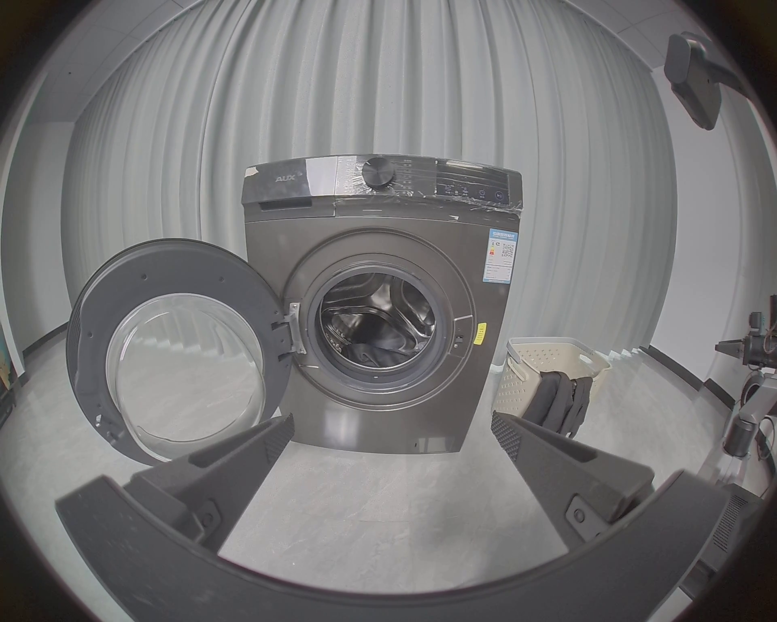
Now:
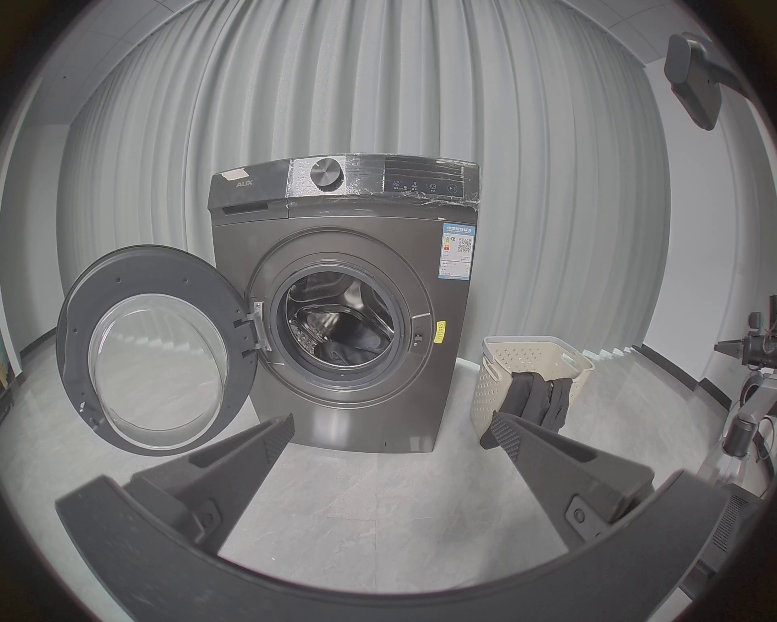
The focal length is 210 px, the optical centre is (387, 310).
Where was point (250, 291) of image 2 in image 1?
[286, 291]
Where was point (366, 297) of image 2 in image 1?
[394, 298]
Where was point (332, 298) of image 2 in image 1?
[359, 299]
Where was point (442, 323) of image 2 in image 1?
[483, 325]
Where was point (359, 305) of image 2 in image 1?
[387, 306]
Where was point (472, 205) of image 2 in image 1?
[516, 212]
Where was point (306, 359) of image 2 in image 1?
[340, 362]
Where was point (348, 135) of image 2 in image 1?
[371, 135]
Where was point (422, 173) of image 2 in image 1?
[471, 179]
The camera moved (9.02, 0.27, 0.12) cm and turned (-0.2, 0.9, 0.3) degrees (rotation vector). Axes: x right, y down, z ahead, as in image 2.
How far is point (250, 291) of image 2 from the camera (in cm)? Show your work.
Match in image 1: (286, 291)
Lens distortion: too large to triangulate
Depth ≈ 45.1 cm
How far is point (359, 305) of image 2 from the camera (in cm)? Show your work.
Match in image 1: (387, 306)
Lens distortion: small
Without the rotation = (387, 306) rotated by (0.2, -0.9, -0.3) degrees = (384, 305)
Parallax in x = 384 − 359 = 25 px
Pixels from centre = 384 − 387 = -3 px
Depth = (focal length × move right − pixels from centre × move ahead) ÷ parallax = (210 × 9.02 − (-3) × 0.12) ÷ 25 = (1894.2 − (-0.36)) ÷ 25 = 1894.56 ÷ 25 = 75.8 cm
